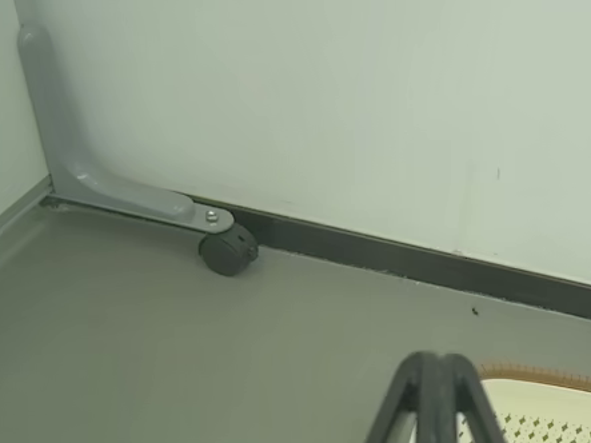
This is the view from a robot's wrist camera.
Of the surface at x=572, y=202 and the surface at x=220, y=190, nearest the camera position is the surface at x=572, y=202.
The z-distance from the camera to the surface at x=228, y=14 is 71.4cm.
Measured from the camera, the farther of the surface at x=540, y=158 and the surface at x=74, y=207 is the surface at x=74, y=207.
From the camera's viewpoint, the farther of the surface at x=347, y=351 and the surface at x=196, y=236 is the surface at x=196, y=236.
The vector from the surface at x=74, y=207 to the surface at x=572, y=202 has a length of 60.5cm.
